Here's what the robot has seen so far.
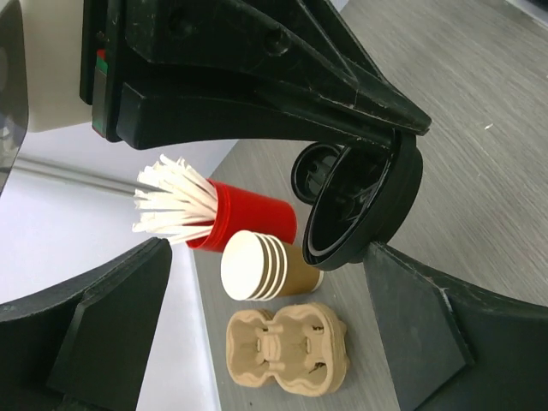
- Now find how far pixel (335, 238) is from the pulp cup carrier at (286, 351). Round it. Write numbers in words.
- Thirty centimetres
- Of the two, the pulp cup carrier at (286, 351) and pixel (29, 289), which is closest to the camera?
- The pulp cup carrier at (286, 351)
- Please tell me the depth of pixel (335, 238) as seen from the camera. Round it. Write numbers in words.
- Twenty centimetres
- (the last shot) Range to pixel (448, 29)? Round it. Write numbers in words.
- Forty-two centimetres
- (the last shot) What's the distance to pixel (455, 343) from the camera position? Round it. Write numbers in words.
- Eight centimetres
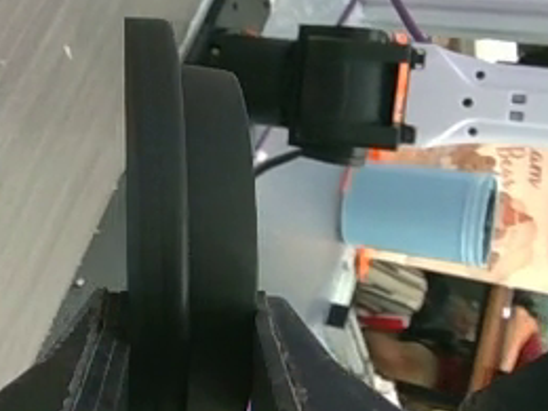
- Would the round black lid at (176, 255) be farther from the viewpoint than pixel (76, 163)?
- No
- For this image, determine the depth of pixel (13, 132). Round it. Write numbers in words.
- Forty-one centimetres
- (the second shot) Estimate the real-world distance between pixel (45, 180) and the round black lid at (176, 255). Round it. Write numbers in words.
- Thirty-four centimetres
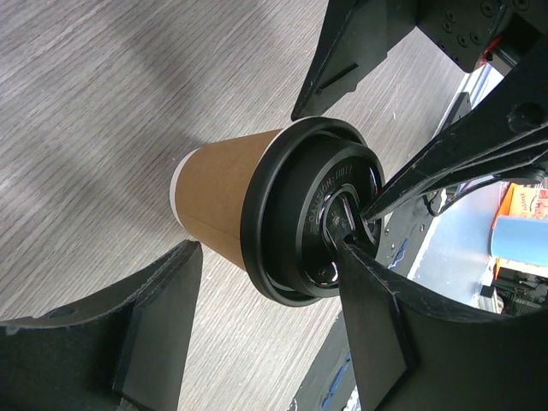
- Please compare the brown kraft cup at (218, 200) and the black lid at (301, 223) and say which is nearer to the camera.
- The black lid
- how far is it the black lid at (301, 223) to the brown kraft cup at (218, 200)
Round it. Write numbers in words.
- Five centimetres
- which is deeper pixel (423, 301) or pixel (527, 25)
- Pixel (527, 25)
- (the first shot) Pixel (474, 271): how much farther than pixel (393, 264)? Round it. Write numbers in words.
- Twenty-three centimetres
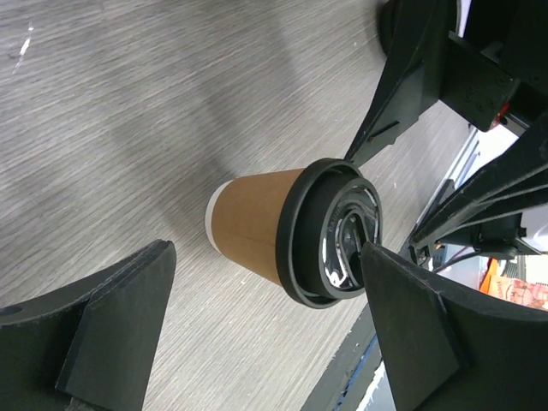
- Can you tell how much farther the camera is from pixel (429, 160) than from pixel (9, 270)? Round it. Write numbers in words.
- Thirty-nine centimetres
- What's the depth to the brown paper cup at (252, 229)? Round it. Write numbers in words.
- Nineteen centimetres
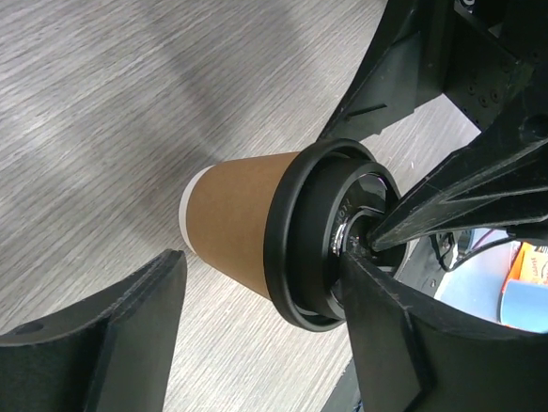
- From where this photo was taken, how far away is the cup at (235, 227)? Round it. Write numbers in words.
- Sixteen centimetres
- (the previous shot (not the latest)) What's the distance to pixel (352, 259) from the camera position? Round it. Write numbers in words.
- Nineteen centimetres
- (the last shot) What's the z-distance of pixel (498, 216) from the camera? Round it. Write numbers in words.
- Seventeen centimetres
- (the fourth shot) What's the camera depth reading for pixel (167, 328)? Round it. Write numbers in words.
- Twenty-three centimetres
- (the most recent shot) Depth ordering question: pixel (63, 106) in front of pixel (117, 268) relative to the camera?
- Yes
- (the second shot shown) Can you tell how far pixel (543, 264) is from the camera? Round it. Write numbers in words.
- One hundred two centimetres
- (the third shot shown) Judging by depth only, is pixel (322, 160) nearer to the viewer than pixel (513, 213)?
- Yes
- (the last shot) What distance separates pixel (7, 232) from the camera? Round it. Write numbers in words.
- Fifteen centimetres
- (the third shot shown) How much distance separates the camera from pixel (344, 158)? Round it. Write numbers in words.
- Fourteen centimetres
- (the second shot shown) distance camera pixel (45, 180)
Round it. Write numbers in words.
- Forty-four centimetres
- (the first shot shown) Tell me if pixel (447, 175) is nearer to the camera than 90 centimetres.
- Yes
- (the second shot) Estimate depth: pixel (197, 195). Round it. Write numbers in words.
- Thirteen centimetres
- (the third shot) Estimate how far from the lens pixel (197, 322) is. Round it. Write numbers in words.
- Twenty-three centimetres
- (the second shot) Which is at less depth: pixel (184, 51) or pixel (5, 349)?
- Pixel (5, 349)
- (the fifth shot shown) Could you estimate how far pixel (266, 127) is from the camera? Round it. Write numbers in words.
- Twenty-six centimetres
